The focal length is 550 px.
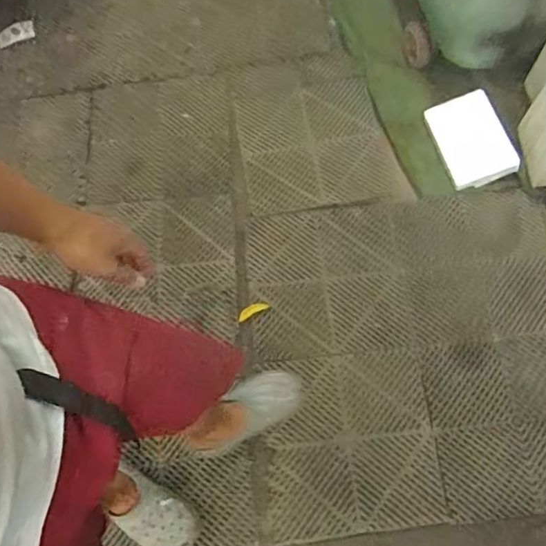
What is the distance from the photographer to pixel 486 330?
4.486ft

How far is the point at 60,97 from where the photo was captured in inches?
66.19

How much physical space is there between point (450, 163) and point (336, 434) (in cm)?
78.2

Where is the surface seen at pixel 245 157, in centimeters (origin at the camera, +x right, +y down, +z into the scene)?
(-8.1, -33.6, 158.9)

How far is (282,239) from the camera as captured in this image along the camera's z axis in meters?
1.491

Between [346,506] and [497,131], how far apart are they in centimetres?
102.7

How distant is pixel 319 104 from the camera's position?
1.628 metres

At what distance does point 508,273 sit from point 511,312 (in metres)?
0.109

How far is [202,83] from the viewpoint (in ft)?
5.562

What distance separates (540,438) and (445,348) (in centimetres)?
29.2

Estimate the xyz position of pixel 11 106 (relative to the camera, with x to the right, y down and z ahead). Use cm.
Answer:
(-79.4, -50.8, 168.2)

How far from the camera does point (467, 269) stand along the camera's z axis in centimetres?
143.2

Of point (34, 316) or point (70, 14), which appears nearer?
point (34, 316)

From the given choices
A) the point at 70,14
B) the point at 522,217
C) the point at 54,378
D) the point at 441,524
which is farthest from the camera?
the point at 70,14

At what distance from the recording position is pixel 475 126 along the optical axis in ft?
4.834

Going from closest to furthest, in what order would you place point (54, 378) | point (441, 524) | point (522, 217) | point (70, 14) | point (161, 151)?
point (54, 378) < point (441, 524) < point (522, 217) < point (161, 151) < point (70, 14)

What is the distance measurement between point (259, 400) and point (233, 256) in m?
0.423

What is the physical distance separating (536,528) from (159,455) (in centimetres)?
86.1

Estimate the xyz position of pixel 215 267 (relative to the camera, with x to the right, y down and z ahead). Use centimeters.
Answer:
(-15.3, -1.5, 146.9)

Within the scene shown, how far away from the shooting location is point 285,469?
1287 mm

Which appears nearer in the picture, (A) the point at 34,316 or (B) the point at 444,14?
(A) the point at 34,316

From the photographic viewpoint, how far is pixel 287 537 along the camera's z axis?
1.251 m

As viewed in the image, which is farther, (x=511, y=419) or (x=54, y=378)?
(x=511, y=419)
